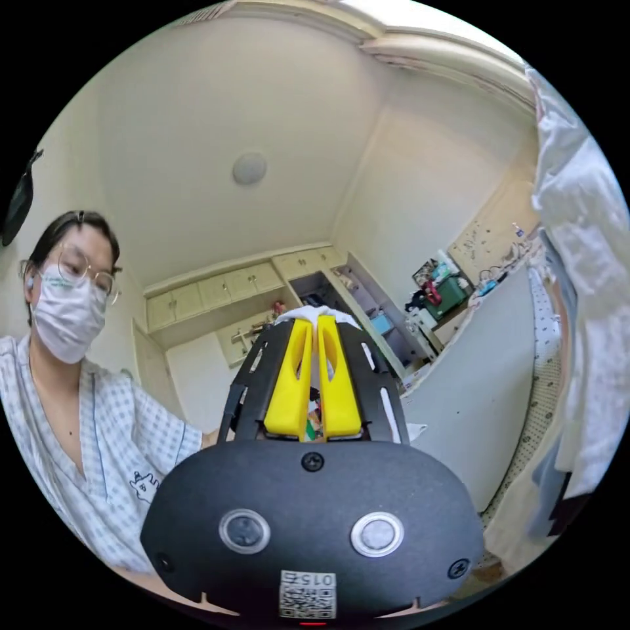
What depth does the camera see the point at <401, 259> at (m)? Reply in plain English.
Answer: 3.19 meters from the camera.
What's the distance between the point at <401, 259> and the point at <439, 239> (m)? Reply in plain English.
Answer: roughly 0.83 meters
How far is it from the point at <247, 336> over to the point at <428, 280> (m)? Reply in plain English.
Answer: About 3.41 meters.
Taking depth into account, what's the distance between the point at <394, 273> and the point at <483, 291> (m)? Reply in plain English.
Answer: It's about 1.92 meters.
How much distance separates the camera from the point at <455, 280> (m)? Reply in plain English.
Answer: The depth is 2.25 meters.
